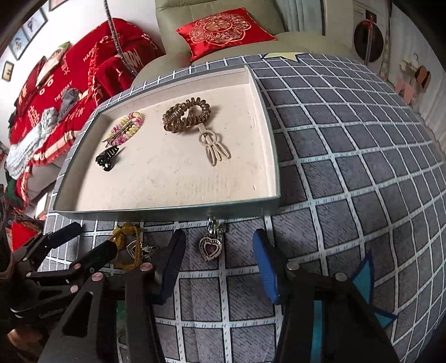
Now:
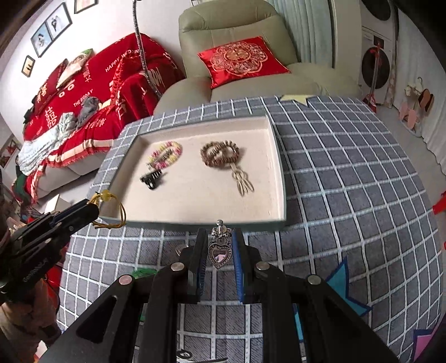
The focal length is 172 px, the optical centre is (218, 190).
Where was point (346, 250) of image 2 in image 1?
[370, 240]
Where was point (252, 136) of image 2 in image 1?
[229, 92]
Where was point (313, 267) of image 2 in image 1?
[325, 269]
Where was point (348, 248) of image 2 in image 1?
[373, 236]
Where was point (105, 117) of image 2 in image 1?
[84, 106]
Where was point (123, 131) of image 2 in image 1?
[92, 114]
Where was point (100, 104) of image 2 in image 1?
[80, 94]
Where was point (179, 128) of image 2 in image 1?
[142, 96]
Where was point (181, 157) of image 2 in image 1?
[141, 128]
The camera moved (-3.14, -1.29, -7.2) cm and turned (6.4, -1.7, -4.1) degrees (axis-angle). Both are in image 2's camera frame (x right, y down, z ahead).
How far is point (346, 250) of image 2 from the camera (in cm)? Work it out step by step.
Match in image 1: (370, 240)
Lens distortion: too large to triangulate
Depth ≈ 16.0 cm
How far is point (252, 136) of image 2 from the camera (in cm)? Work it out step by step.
Match in image 1: (229, 92)
Lens distortion: too large to triangulate
Depth ≈ 30.4 cm
